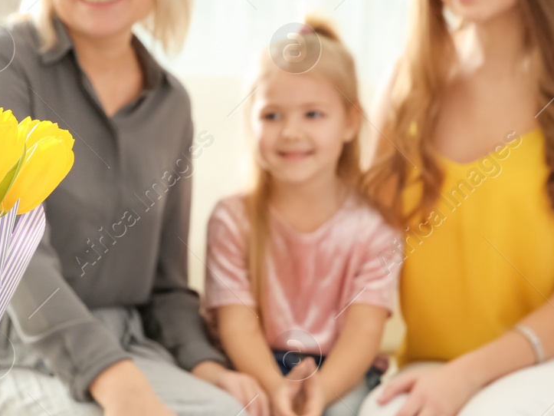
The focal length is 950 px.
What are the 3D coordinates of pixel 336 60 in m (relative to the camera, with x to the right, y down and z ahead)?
(0.10, -0.25, 1.62)

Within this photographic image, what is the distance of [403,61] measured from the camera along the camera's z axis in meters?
1.69

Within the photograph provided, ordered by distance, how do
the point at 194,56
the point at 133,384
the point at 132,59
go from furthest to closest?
1. the point at 194,56
2. the point at 132,59
3. the point at 133,384

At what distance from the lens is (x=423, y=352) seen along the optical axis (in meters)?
1.63

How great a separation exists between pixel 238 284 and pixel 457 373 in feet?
1.18

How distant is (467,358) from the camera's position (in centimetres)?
147

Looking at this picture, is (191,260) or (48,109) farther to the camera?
(191,260)

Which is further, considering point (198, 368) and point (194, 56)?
point (194, 56)

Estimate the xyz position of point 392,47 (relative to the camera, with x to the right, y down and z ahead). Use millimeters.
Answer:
(430, -602, 3687)

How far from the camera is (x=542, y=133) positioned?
5.21 feet

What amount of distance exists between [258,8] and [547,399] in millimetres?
2521

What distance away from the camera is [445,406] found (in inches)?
55.2

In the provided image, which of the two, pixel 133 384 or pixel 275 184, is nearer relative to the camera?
pixel 133 384

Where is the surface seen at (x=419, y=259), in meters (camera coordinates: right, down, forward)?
(0.23, 0.08, 1.59)

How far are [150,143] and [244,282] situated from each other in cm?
28

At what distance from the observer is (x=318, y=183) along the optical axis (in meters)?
1.64

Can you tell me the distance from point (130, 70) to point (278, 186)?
0.32 meters

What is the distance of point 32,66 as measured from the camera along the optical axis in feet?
4.59

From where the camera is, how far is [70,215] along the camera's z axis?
4.52 ft

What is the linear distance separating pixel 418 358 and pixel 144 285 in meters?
0.48

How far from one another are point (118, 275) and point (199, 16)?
2.34 meters

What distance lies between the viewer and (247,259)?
5.20 feet

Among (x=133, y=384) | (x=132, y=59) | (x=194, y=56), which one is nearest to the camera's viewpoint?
(x=133, y=384)
